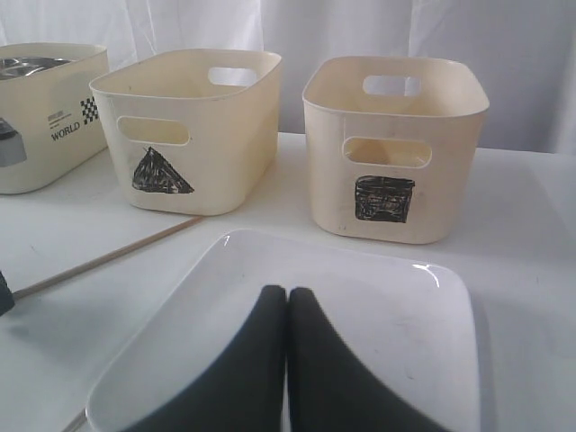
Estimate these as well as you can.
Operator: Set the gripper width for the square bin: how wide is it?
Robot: Close to 15.0 cm.
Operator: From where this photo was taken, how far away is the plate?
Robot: Close to 36.4 cm.
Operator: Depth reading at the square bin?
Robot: Estimated at 39.9 cm.
